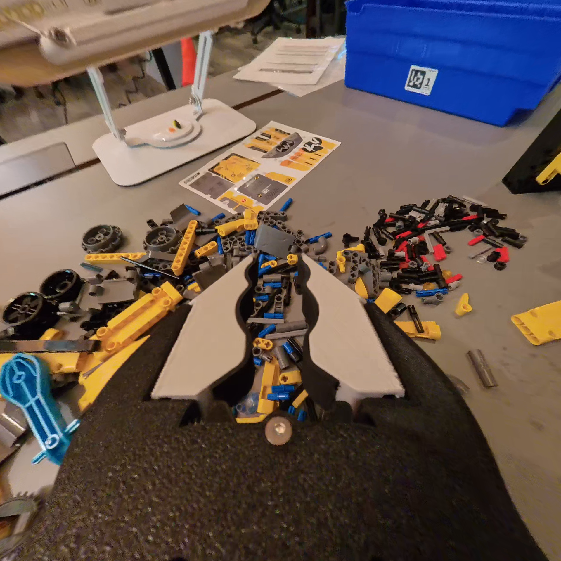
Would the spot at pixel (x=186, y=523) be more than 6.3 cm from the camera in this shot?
no
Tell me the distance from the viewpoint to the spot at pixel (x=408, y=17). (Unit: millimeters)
around 312 mm
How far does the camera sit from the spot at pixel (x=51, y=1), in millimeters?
around 180 mm
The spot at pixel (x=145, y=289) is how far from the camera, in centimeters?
around 21.1 cm
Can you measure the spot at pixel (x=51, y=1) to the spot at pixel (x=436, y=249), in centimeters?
around 37.1 cm
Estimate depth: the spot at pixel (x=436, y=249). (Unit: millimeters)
around 218 mm
